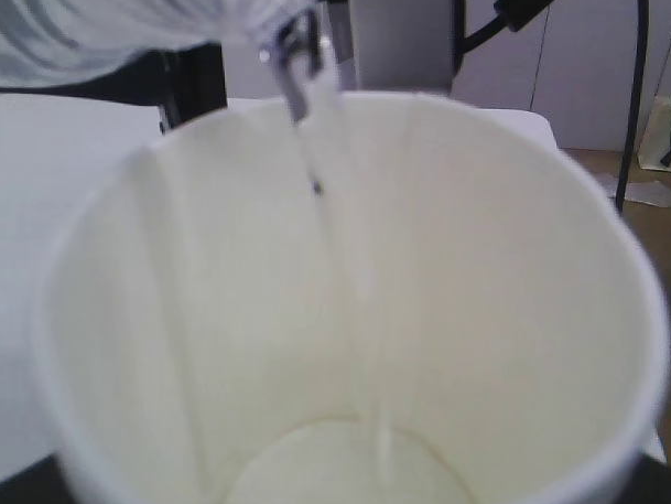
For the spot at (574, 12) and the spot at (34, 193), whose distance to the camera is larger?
the spot at (574, 12)
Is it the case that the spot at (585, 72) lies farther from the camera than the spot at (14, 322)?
yep
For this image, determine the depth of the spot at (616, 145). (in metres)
1.71 m
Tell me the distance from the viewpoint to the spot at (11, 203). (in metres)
0.39 m
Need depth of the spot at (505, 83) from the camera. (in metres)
1.67 m
